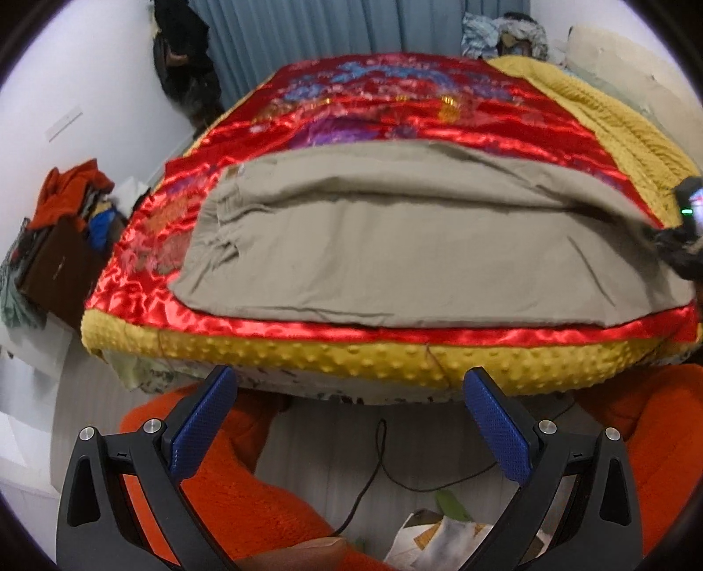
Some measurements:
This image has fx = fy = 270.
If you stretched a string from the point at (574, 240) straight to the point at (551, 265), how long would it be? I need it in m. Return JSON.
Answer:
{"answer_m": 0.083}
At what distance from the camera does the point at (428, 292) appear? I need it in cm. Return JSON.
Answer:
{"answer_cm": 28.9}
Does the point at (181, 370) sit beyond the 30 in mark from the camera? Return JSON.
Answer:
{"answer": false}
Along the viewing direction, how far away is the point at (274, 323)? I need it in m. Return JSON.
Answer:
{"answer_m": 0.275}
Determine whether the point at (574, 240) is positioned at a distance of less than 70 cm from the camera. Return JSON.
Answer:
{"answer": true}
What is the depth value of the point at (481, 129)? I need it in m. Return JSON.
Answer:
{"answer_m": 0.463}
